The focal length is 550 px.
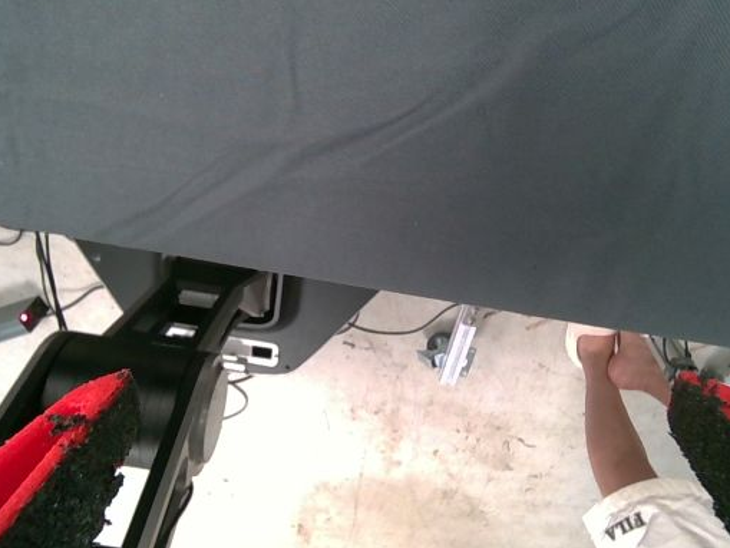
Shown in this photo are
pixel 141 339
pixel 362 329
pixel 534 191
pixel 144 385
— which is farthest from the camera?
pixel 362 329

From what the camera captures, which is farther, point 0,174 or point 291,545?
point 291,545

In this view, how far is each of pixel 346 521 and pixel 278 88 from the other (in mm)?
1619

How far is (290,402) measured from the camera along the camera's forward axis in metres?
1.428

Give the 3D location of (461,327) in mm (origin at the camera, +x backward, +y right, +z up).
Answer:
(-1083, 187, -104)

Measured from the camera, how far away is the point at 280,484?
5.114 feet

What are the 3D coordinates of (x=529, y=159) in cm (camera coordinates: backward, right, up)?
(-22.8, 6.9, 4.8)

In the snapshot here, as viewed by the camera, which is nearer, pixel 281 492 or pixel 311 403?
pixel 311 403

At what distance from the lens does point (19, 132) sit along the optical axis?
227mm

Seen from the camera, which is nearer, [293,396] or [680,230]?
[680,230]

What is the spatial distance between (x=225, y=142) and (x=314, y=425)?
4.324 feet

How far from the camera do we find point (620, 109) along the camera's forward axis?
0.706 ft

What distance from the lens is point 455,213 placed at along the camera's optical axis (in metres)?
0.242

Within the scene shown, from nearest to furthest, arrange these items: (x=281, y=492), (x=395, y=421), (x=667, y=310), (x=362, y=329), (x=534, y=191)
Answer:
(x=534, y=191)
(x=667, y=310)
(x=362, y=329)
(x=395, y=421)
(x=281, y=492)

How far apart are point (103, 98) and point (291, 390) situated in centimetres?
125.1

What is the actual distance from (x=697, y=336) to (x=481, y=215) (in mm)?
132

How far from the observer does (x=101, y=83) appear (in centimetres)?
21.4

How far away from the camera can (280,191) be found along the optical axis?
239 mm

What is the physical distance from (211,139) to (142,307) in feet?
1.776

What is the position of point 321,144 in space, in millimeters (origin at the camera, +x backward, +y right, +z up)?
(-226, -18, 54)

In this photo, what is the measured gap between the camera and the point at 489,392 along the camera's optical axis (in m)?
1.409

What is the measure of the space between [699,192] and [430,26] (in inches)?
5.37

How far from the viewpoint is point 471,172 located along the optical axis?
232 mm
